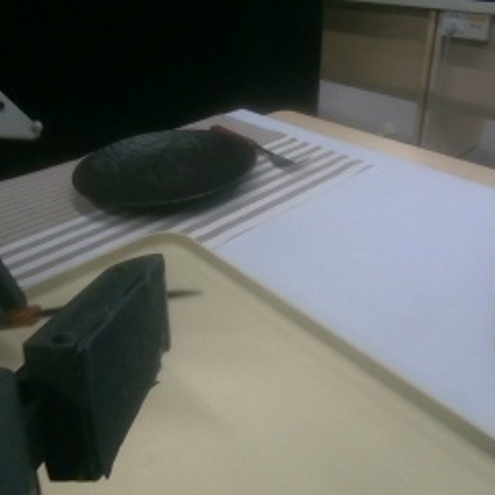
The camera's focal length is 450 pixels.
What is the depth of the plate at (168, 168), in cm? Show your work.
Physical span ≈ 19.8 cm
Opposite edges: (72, 175), (250, 167)
Span in the image = √((250 - 72)² + (175 - 167)²) = 178 px
Depth = focal length × physical span / span in the image = 450 × 19.8 / 178 = 50.1 cm
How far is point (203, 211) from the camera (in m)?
0.476
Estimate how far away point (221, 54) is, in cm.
107.9
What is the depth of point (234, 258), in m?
0.406
